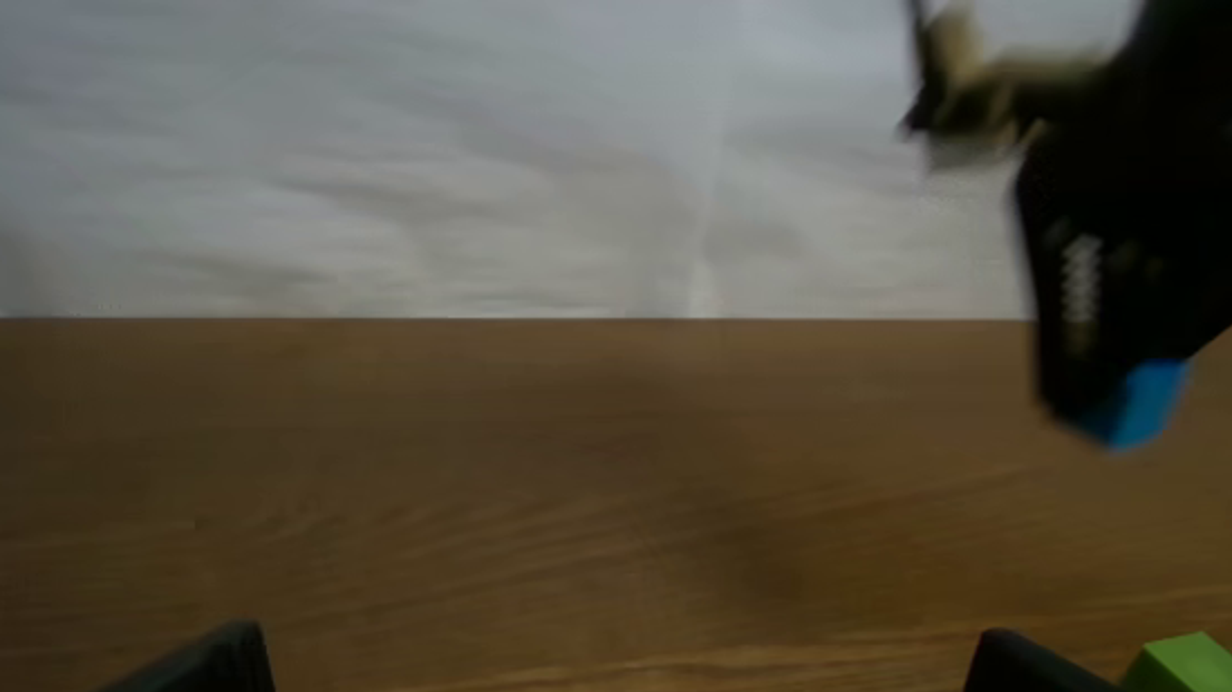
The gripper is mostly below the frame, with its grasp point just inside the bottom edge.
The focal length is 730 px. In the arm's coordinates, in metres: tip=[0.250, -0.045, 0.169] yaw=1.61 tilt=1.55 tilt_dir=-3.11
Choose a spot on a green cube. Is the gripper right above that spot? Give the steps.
Green cube: at (1204, 686)
Where the gripper would land: below the picture
Error right in the picture ≈ 0.187 m
Error up in the picture ≈ 0.099 m
Picture right, in the arm's axes = (cos(yaw), sin(yaw)) = (cos(1.61), sin(1.61)) = (-0.039, 0.999)
Picture up, in the arm's axes = (-sin(yaw), cos(yaw)) = (-0.999, -0.039)
Move = error right × picture right + error up × picture up = 0.187 × (-0.039, 0.999) + 0.099 × (-0.999, -0.039) = (-0.106, 0.183) m
Goal = tip + move = (0.250, -0.045) + (-0.106, 0.183) = (0.144, 0.138) m
Length of the move = √((-0.106)² + 0.183²) = 0.211 m
Lined up (within 0.02 m)? 0.211 ≥ 0.02, so no
